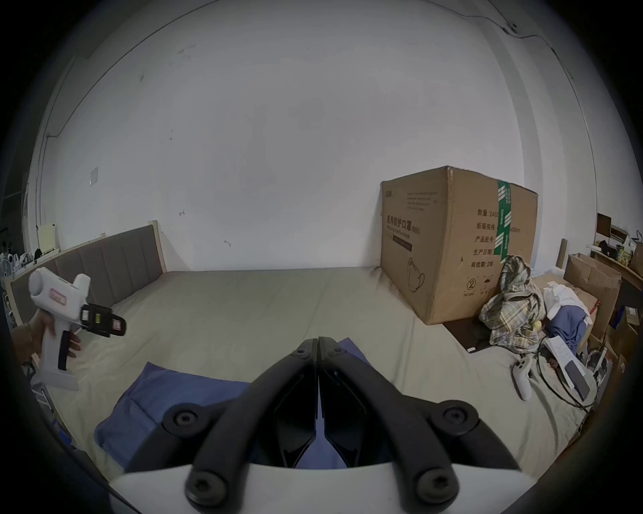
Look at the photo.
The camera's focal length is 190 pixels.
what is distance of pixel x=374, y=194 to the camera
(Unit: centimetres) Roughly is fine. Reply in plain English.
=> About 99 cm.
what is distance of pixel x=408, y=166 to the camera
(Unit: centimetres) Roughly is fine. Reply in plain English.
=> About 93 cm.
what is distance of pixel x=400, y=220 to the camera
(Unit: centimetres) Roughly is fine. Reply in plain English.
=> About 78 cm.
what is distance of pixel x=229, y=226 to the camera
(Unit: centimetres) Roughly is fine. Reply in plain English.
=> About 104 cm.
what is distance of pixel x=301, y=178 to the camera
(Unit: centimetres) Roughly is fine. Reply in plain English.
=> About 97 cm.
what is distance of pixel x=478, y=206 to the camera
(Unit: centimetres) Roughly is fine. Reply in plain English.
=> About 42 cm.
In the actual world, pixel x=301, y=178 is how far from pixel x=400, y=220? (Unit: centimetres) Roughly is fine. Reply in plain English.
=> Just about 55 cm.
